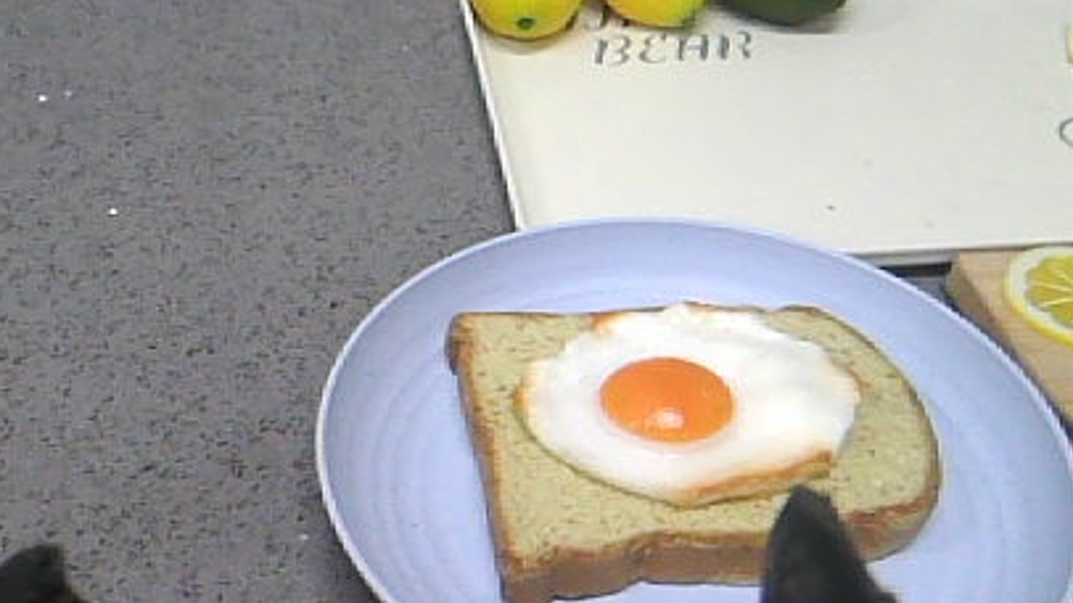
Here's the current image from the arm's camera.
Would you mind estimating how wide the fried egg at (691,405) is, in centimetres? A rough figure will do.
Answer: approx. 10 cm
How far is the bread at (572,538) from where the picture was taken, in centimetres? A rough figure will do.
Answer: approx. 36 cm
